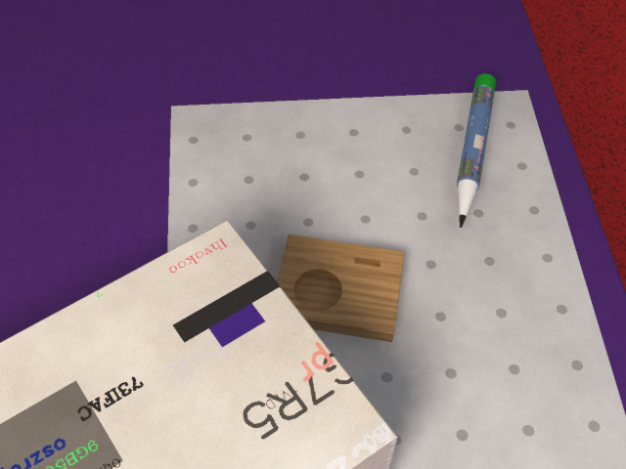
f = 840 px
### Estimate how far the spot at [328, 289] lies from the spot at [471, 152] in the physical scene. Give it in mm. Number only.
131

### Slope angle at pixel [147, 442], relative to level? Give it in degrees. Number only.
0

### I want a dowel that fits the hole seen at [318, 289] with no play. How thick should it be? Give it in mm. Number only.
27

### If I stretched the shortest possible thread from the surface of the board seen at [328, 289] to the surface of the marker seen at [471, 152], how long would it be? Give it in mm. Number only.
40

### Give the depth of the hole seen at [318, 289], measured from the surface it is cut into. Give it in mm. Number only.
7

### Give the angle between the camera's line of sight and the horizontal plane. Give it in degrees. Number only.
56

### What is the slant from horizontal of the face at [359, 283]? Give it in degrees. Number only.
0

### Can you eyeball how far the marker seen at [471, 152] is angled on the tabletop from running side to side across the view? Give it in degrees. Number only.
77

